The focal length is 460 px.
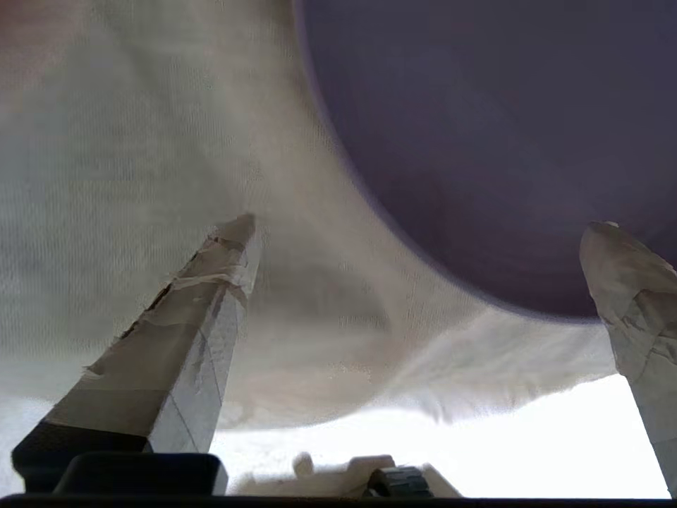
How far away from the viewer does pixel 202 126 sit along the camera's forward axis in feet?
0.47

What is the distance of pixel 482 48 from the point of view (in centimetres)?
15.2

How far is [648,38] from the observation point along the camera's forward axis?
6.34 inches

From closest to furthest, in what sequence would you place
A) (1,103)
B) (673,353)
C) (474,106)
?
(673,353) < (1,103) < (474,106)

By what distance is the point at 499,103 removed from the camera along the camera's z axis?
0.15 m

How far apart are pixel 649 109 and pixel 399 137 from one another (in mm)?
103

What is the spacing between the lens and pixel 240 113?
14.4 cm

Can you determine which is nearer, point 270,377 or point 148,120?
point 148,120

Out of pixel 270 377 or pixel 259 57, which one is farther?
pixel 270 377

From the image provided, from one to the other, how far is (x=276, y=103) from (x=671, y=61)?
15.2 centimetres

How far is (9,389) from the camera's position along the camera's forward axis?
16.1 centimetres

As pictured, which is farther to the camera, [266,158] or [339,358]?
[339,358]

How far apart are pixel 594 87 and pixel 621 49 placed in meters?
0.02

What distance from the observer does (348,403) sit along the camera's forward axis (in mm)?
197

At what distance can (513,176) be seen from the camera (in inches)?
6.32

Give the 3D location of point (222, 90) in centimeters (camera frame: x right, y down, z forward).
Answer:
(-3.4, -4.9, 14.2)

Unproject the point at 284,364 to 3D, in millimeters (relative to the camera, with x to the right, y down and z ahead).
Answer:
(-20, 43, 179)

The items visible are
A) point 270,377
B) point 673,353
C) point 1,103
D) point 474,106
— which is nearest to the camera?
point 673,353

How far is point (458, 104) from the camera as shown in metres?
0.15

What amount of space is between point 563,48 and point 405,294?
106 mm

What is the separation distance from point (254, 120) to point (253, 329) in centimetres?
7.2

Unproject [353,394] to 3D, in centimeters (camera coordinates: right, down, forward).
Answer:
(0.7, 5.9, 19.2)

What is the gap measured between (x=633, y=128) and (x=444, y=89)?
3.14 inches
